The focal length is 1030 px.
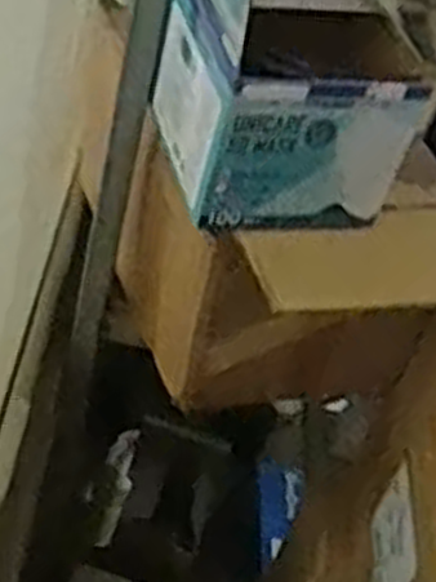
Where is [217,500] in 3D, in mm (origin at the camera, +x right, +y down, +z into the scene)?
(0, 373, 1815)

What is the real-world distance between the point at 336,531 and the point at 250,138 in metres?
0.49

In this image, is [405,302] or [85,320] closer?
[405,302]

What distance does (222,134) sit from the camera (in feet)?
2.66

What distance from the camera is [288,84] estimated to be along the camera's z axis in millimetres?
793

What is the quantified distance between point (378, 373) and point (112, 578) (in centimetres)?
48.1

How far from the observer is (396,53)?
881 millimetres

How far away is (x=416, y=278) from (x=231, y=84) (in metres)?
0.23

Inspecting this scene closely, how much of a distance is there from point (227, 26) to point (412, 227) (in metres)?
0.26

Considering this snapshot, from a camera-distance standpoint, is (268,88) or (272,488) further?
(272,488)

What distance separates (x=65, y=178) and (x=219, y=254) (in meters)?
0.36

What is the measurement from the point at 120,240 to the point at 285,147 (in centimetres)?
28.6

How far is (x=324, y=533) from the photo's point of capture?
1.14m

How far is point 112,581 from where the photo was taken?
1.35m

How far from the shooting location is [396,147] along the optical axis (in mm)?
875

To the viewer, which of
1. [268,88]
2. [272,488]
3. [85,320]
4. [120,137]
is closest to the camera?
[268,88]

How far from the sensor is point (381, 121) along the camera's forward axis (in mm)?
845

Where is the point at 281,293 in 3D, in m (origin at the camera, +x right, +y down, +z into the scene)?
(0.052, 0.003, 0.856)

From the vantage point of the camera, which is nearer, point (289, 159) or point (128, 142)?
point (289, 159)

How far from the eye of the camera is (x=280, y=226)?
890mm

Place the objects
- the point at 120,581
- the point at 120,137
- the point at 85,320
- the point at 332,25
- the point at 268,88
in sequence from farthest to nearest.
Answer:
the point at 120,581 > the point at 85,320 > the point at 120,137 > the point at 332,25 > the point at 268,88

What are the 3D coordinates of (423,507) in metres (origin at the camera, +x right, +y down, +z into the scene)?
(0.182, 0.191, 0.907)

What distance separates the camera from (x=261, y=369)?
105.1 centimetres
